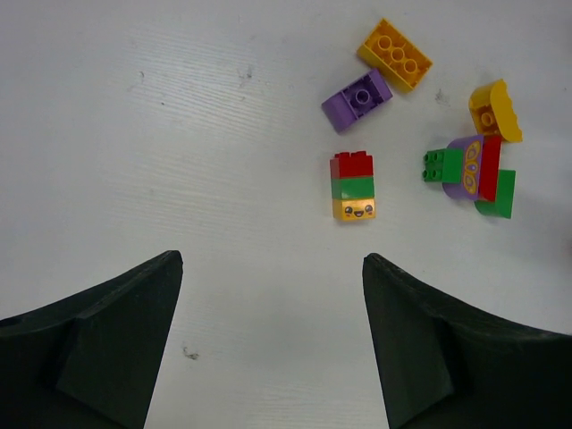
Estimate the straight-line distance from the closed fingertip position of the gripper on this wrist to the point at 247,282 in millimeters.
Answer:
198

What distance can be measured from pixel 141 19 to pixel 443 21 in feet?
0.940

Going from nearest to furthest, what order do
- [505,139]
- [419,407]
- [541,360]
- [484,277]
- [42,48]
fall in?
[541,360], [419,407], [42,48], [505,139], [484,277]

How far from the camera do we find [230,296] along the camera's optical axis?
340mm

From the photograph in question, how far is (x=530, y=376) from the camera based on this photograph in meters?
0.052

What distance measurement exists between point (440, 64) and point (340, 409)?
0.368m

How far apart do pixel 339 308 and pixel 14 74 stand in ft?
1.197

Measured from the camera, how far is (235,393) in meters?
0.350

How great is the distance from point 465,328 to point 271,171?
27.5 cm

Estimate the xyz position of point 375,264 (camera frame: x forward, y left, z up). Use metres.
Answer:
(0.128, -0.034, -0.016)

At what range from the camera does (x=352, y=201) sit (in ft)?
1.030

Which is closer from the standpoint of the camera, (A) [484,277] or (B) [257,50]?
(B) [257,50]

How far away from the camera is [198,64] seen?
1.035 ft

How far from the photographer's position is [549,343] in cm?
4.5

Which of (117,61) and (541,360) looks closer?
(541,360)

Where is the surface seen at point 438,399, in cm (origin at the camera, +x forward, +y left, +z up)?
(7.6, -3.4, -4.0)

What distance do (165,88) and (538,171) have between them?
0.389 meters

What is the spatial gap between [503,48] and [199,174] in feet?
1.084

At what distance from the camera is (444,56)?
1.128 feet

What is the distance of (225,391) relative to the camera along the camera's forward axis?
0.349 meters

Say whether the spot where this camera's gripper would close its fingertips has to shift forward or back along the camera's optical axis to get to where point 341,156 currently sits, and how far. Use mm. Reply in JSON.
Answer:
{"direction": "forward", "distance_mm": 164}

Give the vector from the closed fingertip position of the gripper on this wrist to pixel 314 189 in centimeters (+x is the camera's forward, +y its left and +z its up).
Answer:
(19.1, -3.6, 4.6)

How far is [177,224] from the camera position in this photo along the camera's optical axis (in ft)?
1.072

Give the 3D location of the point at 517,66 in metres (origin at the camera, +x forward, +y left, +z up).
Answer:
(0.354, -0.241, 0.158)

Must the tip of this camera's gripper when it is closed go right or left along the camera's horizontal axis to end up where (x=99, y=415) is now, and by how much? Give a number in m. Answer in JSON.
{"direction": "left", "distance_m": 0.040}

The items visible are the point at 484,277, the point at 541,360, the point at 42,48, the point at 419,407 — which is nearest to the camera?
the point at 541,360

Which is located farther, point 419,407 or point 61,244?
point 61,244
